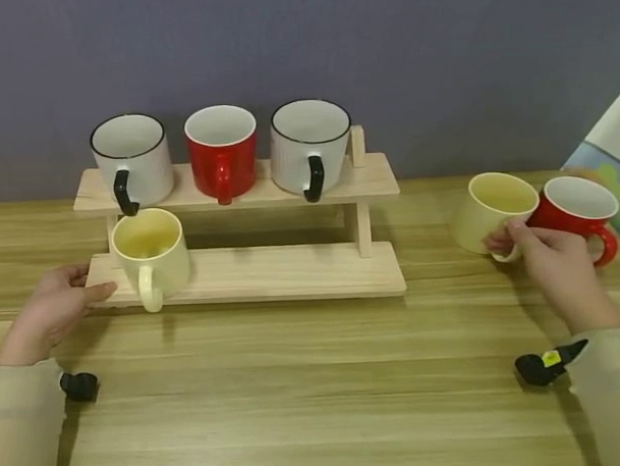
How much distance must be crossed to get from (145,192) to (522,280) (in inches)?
19.43

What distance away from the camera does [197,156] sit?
0.509 m

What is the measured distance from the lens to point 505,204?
64.1 centimetres

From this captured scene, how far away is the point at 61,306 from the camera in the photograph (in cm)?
46.5

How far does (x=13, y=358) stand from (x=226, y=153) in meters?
0.316

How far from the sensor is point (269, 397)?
52.9 cm

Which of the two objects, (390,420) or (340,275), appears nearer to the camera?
(390,420)

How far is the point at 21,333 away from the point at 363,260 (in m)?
0.405

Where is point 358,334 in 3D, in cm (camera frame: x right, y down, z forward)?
(5.5, 13.5, 59.5)

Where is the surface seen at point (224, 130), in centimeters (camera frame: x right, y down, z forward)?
(-9.2, -12.3, 48.7)

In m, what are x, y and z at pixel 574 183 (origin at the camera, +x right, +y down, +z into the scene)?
(0.320, -0.071, 0.648)

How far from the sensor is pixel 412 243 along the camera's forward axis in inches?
27.33

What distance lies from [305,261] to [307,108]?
21.0 centimetres

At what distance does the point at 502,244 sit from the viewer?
643 millimetres

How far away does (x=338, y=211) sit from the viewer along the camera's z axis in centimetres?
70.2

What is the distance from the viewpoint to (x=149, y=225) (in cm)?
49.0

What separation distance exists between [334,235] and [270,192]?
6.65 inches

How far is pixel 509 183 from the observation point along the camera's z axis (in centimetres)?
63.9

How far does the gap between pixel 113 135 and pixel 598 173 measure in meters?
0.697
